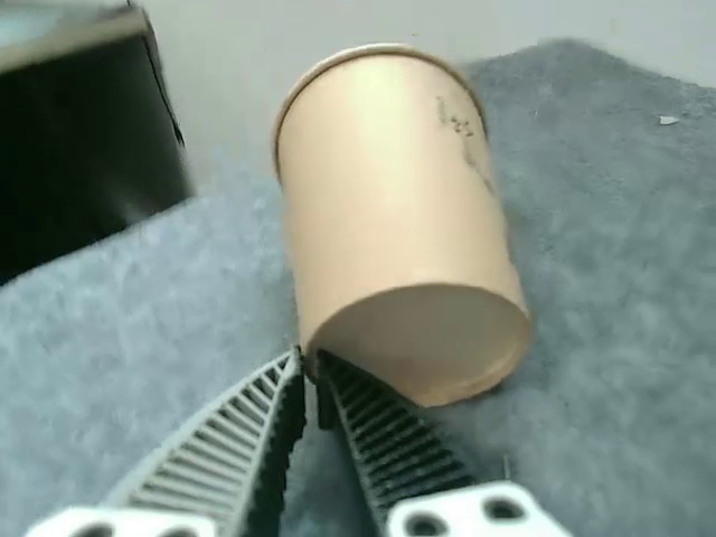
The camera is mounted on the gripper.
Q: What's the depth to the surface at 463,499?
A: Approximately 3.0 in.
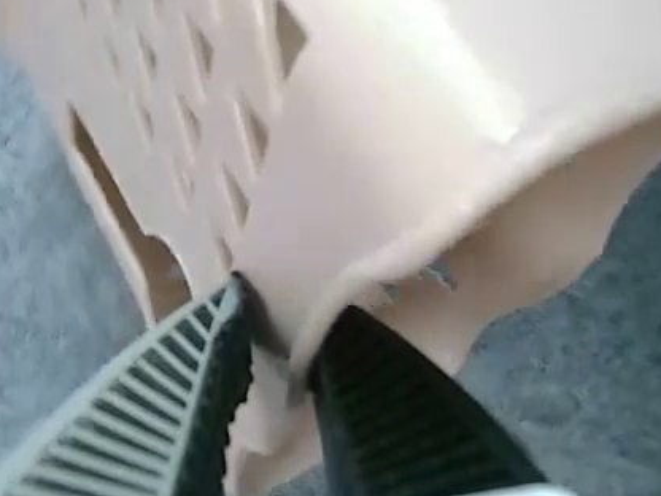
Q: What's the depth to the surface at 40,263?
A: Approximately 9.8 in.
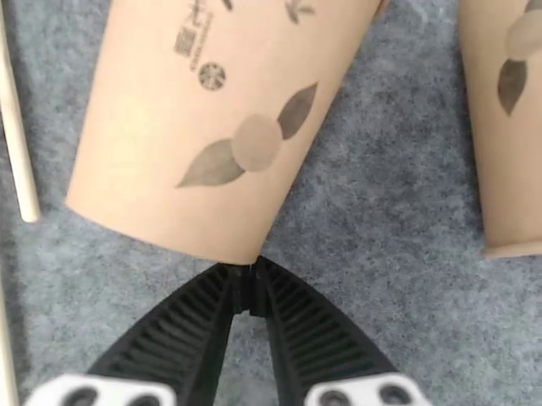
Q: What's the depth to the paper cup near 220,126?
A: Approximately 3.4 in.
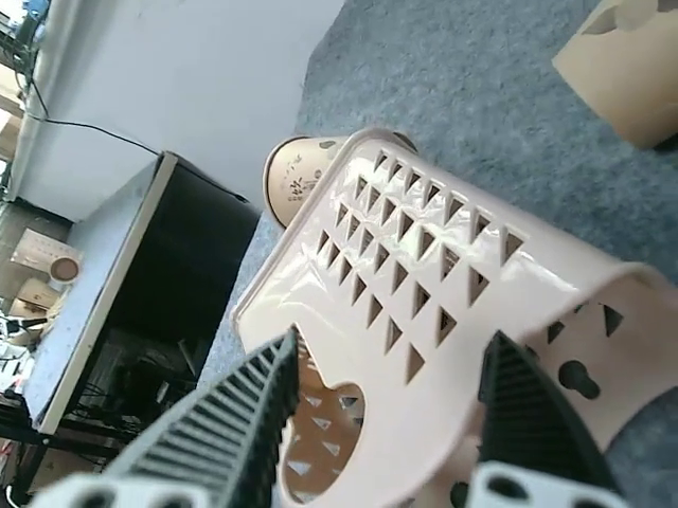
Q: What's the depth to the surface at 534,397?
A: Approximately 3.7 in.
